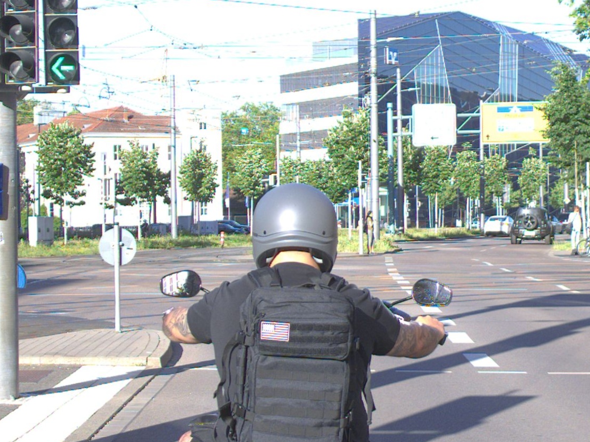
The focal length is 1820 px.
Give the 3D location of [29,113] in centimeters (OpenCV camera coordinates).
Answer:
(-205, -83, 1412)

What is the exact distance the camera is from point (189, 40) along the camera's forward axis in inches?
1801

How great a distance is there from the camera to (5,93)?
1382 cm

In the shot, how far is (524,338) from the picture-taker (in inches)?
831

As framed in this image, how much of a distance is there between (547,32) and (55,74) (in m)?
30.4

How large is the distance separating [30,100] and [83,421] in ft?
9.19

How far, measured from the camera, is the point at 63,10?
13.9 metres

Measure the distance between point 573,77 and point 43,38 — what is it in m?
62.2

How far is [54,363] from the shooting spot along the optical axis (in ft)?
56.4

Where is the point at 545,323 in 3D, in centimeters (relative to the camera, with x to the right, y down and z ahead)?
(329, 134, 2379)

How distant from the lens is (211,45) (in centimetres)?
4415

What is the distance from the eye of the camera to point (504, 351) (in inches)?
771

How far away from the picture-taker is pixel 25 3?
1377 centimetres

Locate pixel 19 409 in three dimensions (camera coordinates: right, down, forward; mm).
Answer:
(-2026, 1384, 13455)

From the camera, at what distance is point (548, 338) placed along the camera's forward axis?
68.9 ft

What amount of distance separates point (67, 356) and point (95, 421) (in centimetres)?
434

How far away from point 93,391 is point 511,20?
23979 millimetres

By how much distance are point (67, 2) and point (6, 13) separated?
1.55ft
